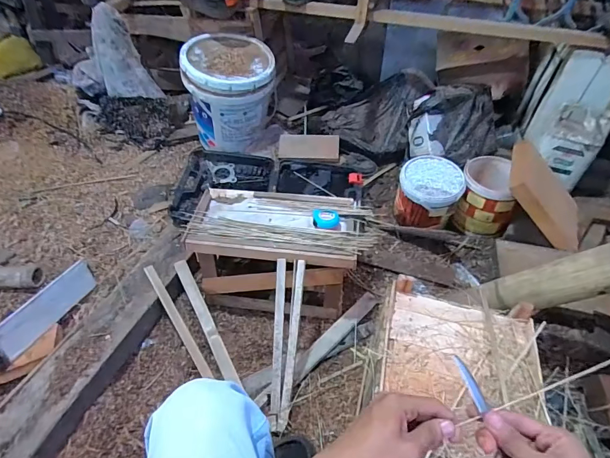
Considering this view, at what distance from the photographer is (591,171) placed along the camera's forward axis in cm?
130.4

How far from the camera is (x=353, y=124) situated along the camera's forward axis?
140.7 centimetres

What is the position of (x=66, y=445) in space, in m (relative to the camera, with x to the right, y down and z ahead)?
(-0.469, 0.426, 0.727)

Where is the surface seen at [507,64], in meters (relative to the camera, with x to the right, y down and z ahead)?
(0.759, -0.619, 1.388)

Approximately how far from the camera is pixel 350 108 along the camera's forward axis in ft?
4.791

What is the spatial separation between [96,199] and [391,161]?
1002 mm

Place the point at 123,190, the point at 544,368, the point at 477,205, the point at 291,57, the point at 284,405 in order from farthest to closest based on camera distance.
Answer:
the point at 291,57
the point at 123,190
the point at 477,205
the point at 544,368
the point at 284,405

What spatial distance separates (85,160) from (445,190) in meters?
1.191

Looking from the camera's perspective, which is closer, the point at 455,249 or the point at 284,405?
the point at 284,405

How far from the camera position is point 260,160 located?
1.262 metres

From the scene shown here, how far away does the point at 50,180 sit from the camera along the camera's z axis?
121.1cm

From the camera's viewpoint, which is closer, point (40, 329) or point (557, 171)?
point (40, 329)

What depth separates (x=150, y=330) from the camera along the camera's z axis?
2.993 feet

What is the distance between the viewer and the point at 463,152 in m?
1.273

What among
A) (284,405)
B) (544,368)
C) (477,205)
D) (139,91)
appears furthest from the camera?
(139,91)

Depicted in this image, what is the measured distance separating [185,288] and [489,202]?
872 mm

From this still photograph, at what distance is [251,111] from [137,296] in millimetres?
703

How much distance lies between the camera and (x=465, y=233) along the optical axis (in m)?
1.140

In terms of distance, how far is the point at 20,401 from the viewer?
0.704 metres

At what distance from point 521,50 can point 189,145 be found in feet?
4.091

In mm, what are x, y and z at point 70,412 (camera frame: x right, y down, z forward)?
(-464, 363, 731)

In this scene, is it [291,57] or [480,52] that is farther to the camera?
[291,57]

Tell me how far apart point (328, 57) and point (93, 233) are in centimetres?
123.3
